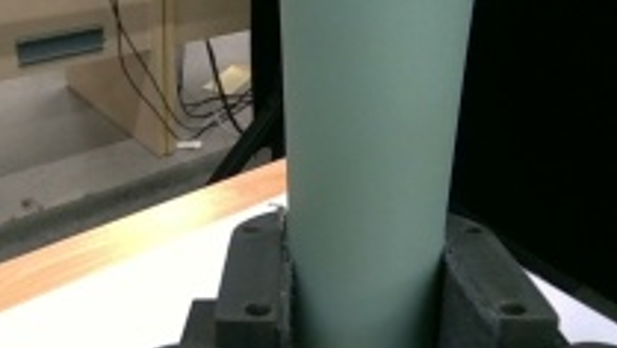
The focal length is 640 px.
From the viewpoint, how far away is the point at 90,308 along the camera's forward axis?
1.552 feet

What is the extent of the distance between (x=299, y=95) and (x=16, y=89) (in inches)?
89.58

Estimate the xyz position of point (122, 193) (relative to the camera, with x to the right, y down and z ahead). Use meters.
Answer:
(-0.497, 0.052, 1.702)

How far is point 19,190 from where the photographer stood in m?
1.662

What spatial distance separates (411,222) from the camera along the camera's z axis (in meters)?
0.084

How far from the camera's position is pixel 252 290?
0.262 feet

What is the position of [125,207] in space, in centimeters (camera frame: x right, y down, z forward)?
(-47.6, 8.9, 165.2)

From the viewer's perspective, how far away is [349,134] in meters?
0.078

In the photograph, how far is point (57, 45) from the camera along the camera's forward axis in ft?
4.972

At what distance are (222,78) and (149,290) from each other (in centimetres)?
178.3

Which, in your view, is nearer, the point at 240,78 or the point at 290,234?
the point at 290,234

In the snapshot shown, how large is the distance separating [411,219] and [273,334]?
0.024 meters

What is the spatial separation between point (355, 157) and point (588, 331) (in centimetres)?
49.3

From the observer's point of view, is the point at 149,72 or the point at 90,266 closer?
the point at 90,266

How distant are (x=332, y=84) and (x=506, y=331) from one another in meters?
0.036

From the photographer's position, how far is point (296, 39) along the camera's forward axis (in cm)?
7.9

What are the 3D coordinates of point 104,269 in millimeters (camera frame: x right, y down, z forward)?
(-166, 78, 512)

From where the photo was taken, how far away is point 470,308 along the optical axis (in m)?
0.081

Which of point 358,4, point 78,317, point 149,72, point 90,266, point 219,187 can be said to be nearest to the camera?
point 358,4

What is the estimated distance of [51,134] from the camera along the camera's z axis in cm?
191.9

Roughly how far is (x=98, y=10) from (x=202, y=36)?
306 mm

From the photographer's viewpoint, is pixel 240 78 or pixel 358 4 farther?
pixel 240 78

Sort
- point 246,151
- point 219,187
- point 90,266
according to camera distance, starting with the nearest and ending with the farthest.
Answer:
point 90,266 → point 219,187 → point 246,151
